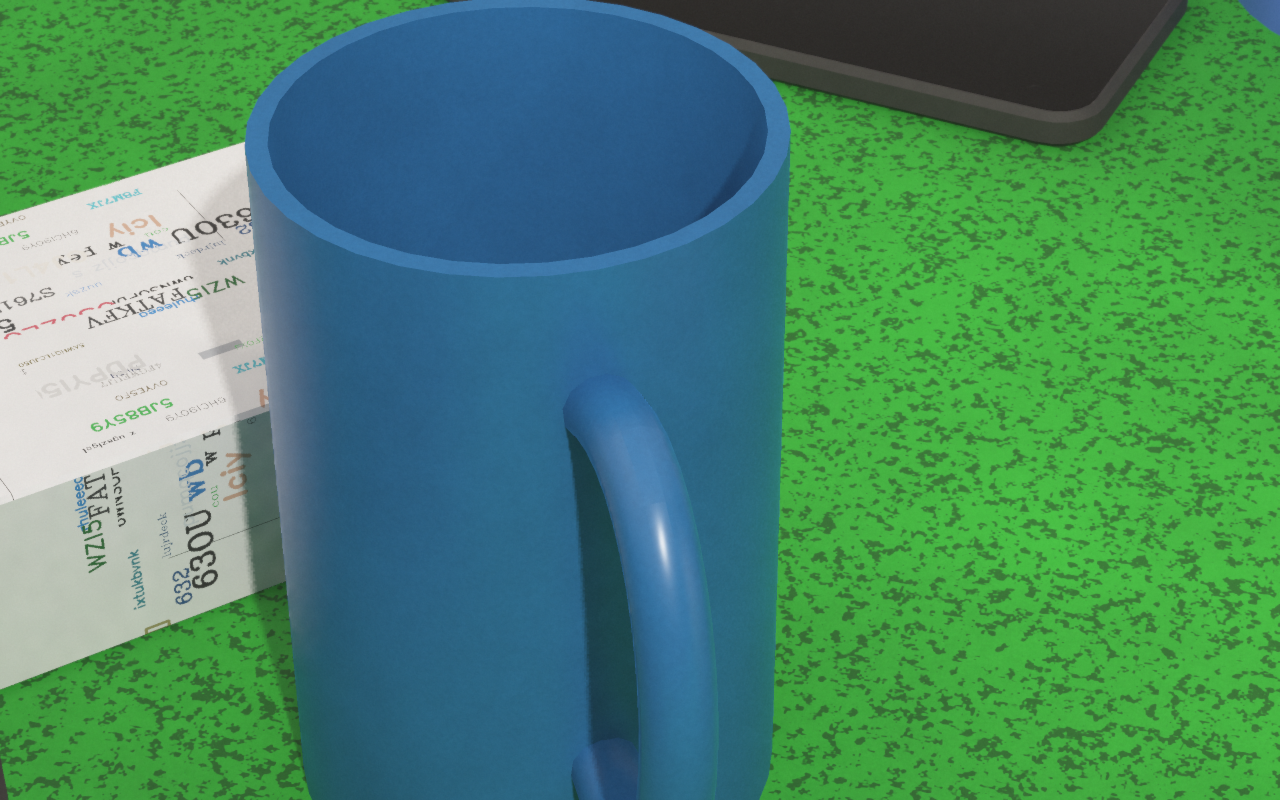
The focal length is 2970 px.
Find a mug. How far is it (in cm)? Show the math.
Location: (523, 399)
Endpoints: (269, 400), (782, 400)
Size in the image = 782 - 269 = 513 px
True size ≈ 7.0 cm
Distance = focal length × true size / size in the image = 2970 × 7.0 / 513 = 40.5 cm
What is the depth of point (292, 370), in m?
0.393
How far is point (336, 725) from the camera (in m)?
0.426
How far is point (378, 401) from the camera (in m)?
0.382
